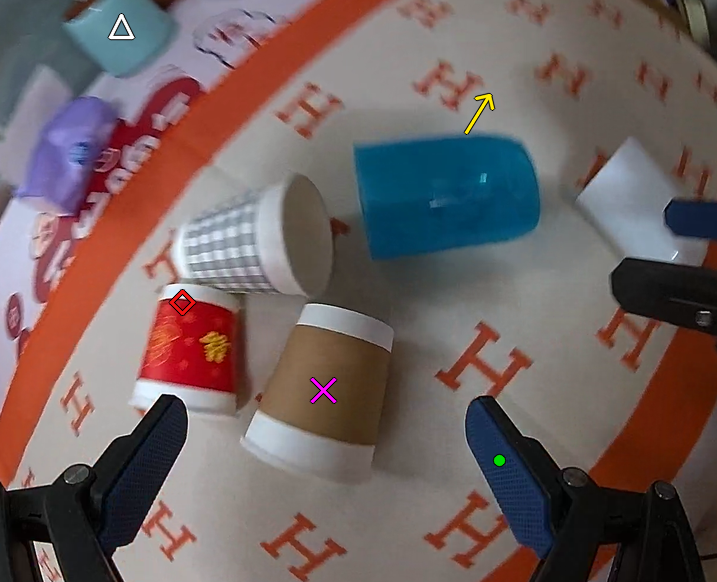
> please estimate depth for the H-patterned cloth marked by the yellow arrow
9.7 inches
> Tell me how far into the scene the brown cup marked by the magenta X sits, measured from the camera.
6.5 inches
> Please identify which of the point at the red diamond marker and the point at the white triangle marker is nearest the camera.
the point at the red diamond marker
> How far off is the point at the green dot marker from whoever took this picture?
3.6 inches
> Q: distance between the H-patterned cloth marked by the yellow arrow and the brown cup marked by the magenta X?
9.9 inches
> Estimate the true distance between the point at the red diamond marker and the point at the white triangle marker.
14.6 inches
